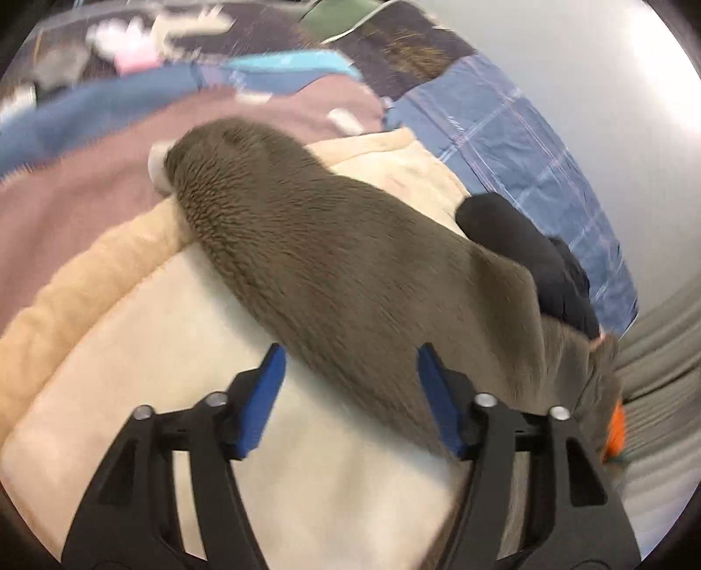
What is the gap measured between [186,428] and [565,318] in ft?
1.286

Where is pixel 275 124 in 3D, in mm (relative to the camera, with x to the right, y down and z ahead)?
(-99, -205, 306)

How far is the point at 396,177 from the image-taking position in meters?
0.386

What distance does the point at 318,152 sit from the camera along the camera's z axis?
318 millimetres

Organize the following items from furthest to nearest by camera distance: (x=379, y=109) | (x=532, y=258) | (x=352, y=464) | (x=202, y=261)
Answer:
(x=379, y=109)
(x=532, y=258)
(x=202, y=261)
(x=352, y=464)

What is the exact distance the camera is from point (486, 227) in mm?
369

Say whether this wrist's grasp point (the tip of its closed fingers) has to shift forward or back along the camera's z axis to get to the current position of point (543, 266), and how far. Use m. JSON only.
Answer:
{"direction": "forward", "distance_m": 0.147}

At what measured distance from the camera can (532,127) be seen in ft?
2.440

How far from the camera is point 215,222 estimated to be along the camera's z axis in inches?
6.36

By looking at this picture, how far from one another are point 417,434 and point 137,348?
0.581 feet

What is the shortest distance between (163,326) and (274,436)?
0.290 ft

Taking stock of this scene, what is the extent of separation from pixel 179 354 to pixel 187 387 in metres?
0.019

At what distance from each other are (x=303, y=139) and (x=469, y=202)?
318 millimetres

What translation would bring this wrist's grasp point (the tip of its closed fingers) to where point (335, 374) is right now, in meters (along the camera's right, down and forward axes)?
(-0.008, 0.021, 0.022)

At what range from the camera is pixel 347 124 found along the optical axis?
0.412m

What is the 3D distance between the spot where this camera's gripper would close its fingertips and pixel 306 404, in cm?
4.8

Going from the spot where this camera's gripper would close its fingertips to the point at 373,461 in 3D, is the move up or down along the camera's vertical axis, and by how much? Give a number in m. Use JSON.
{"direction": "down", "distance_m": 0.079}

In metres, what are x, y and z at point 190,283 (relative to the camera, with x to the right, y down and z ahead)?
(-0.101, 0.003, 0.150)

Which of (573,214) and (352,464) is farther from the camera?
(573,214)

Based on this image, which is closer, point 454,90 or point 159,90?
point 159,90

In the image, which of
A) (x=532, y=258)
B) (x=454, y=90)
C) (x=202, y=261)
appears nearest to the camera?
(x=202, y=261)

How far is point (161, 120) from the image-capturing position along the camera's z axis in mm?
186

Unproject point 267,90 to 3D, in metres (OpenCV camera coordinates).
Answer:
(-0.121, -0.276, 0.309)

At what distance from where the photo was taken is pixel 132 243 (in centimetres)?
13.5

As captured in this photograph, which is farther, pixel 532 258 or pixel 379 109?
pixel 379 109

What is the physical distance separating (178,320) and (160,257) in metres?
0.046

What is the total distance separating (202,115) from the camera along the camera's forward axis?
0.222 m
